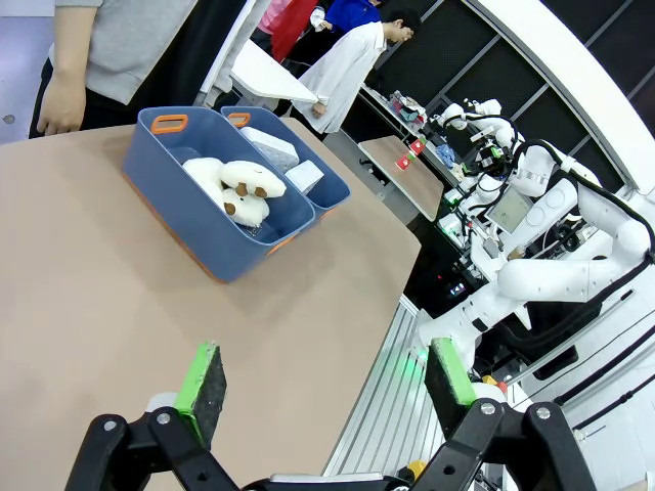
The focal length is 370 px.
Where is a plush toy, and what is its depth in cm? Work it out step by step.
Pixel: (249, 178)
Edge pixels: (221, 176), (283, 182)
Apparent span = sqrt((283 - 221)^2 + (182 - 176)^2) = 62 px
Real span: about 9.7 cm
Distance = focal length * real span / apparent span = 370 * 9.7 / 62 = 57.9 cm
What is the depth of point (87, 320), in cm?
31.9
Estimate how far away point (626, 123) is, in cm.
290.7
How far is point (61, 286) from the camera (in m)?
0.32
